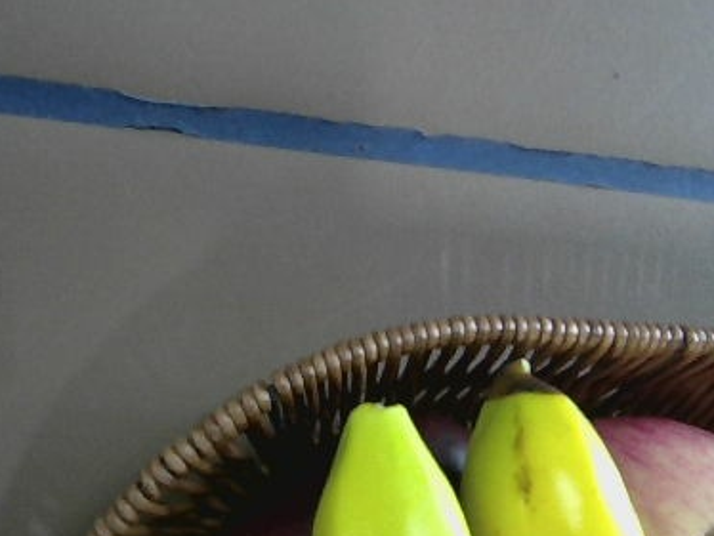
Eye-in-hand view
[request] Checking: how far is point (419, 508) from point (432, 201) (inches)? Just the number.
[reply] 4.3
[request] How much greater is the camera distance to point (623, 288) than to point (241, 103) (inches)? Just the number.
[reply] 1.9
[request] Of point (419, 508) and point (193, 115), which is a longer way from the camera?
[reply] point (193, 115)
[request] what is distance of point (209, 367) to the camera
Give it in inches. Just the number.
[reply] 9.4
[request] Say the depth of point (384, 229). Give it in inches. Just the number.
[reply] 10.0
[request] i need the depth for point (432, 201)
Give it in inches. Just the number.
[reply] 10.1
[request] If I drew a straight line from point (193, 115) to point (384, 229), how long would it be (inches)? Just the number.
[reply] 2.5
